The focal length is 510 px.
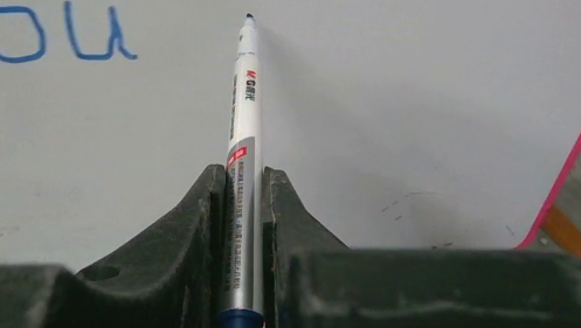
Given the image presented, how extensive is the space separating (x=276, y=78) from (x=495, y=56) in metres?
0.120

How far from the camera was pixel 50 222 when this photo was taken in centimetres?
27.9

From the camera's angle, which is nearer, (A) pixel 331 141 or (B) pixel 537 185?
(A) pixel 331 141

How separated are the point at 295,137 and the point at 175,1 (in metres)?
0.103

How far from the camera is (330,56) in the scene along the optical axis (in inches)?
10.02

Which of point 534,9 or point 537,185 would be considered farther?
point 537,185

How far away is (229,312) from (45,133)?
175 millimetres

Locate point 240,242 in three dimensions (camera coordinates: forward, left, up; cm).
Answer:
(12.1, 1.2, -1.8)

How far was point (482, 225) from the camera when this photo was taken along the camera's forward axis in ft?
1.205

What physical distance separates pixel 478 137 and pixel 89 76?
226 mm

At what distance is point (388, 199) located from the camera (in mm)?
334

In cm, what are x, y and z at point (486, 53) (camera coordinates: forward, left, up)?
(27.1, -10.5, 6.0)

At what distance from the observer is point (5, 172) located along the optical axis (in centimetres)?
24.9

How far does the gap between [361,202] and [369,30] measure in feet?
0.401

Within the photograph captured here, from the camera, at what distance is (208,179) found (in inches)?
5.38

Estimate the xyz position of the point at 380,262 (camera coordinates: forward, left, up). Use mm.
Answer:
(36, -6, -7)

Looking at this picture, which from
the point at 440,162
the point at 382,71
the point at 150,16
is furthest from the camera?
the point at 440,162

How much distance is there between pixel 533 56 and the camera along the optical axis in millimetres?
277

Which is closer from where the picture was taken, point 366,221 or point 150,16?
point 150,16

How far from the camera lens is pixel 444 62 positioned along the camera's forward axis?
10.65 inches

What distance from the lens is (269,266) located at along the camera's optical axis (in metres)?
0.105

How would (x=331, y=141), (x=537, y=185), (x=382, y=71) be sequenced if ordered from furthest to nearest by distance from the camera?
1. (x=537, y=185)
2. (x=331, y=141)
3. (x=382, y=71)

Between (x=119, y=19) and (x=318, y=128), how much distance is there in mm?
123
